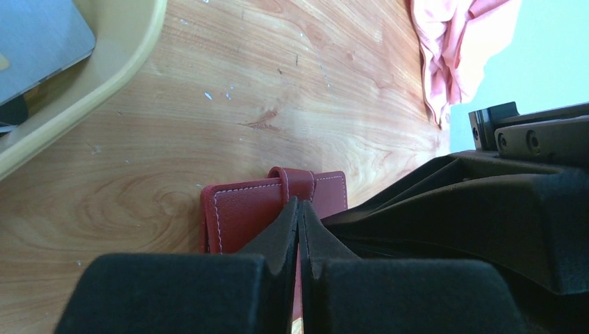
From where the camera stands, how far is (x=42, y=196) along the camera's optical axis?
0.083 m

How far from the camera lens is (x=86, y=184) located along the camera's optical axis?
92 mm

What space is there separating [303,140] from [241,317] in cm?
15.7

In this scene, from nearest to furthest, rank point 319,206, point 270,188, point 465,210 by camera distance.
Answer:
1. point 465,210
2. point 270,188
3. point 319,206

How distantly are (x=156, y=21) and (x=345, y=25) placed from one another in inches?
7.47

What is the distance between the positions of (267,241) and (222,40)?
0.304 feet

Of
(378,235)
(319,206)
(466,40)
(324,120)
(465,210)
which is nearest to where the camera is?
(465,210)

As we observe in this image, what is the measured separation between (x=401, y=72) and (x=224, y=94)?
0.256m

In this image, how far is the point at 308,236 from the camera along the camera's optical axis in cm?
9.7

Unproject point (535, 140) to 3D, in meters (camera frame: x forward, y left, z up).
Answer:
(0.076, -0.060, 0.007)

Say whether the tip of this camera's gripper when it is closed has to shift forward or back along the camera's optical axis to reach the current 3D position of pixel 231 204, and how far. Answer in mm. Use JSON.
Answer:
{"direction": "back", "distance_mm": 25}

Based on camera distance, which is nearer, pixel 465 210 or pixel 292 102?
pixel 465 210

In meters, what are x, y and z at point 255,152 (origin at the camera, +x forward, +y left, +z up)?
(0.151, 0.022, 0.009)

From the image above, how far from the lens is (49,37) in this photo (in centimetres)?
6.9

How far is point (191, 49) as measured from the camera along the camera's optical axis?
0.121 m

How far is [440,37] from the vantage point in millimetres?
387

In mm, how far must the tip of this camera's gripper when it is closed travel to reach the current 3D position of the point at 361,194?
115

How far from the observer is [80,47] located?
0.076 m

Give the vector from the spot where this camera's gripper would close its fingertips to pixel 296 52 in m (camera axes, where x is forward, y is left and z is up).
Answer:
(0.027, 0.001, 0.087)

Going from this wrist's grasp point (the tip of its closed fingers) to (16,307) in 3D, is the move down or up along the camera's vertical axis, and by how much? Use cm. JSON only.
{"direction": "down", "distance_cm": 1.8}

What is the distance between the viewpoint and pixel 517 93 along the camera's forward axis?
529 millimetres

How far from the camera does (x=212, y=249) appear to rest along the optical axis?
4.68 inches

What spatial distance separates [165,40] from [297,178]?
0.276 ft

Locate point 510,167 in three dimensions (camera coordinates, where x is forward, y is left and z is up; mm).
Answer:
(78, -56, 1)

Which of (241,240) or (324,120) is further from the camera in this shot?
(324,120)

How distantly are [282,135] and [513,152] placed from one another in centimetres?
10.9
